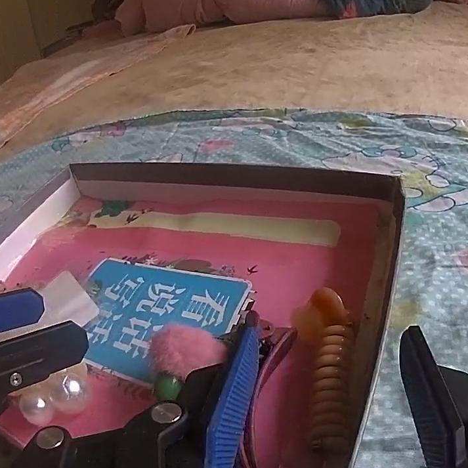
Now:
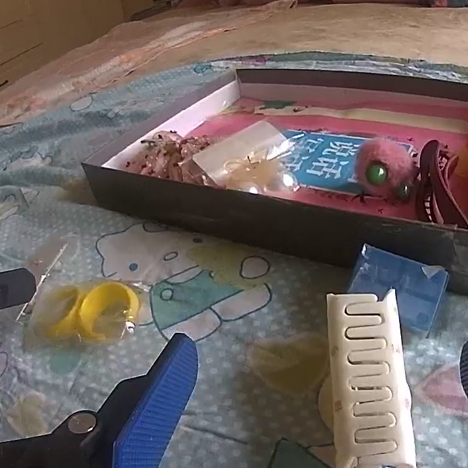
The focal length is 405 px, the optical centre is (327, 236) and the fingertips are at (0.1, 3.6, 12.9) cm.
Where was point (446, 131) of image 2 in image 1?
[307, 244]
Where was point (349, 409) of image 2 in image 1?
out of view
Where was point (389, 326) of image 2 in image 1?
out of view
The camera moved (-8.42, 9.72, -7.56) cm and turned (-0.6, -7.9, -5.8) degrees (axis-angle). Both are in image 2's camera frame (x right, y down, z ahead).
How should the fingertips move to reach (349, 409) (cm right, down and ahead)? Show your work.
Match in image 1: out of view, so can't triangulate
Depth: about 12.9 cm
Right of the camera: about 0.8 cm
Down from the camera: about 5.9 cm
Offset = (right, down, depth) - fingertips = (0.8, 5.9, 12.9) - (0.1, 3.6, 12.9) = (0.7, 2.3, 0.0) cm
Between the fingers? no
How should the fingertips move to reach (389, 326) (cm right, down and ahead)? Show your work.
Match in image 1: out of view, so can't triangulate
Depth: about 14.9 cm
Right of the camera = (x - centre x) * depth / focal length = (389 - 327) * 14.9 / 405 = 2.3 cm
Down from the camera = (y - centre y) * depth / focal length = (326 - 236) * 14.9 / 405 = 3.3 cm
Offset = (right, down, depth) - fingertips = (2.3, 3.3, 14.9) - (0.1, 3.6, 12.9) = (2.2, -0.3, 2.0) cm
Between the fingers? no
